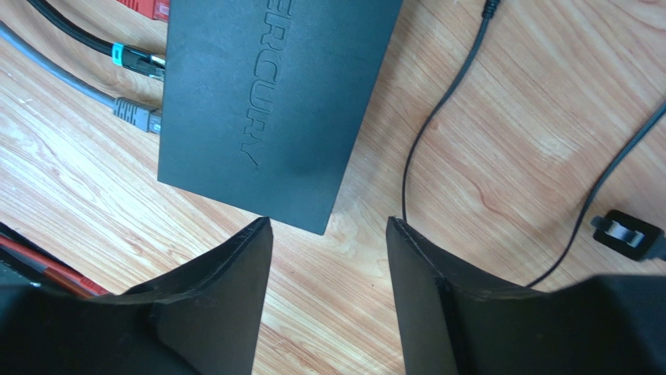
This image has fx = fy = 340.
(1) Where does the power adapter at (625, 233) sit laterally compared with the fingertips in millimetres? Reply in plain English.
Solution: The off-center distance of the power adapter at (625, 233) from the gripper centerline is 154 mm to the right.
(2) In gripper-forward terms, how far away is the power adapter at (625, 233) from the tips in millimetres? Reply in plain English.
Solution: Depth-wise, along the approach, the power adapter at (625, 233) lies in front of the fingers by 9 mm.
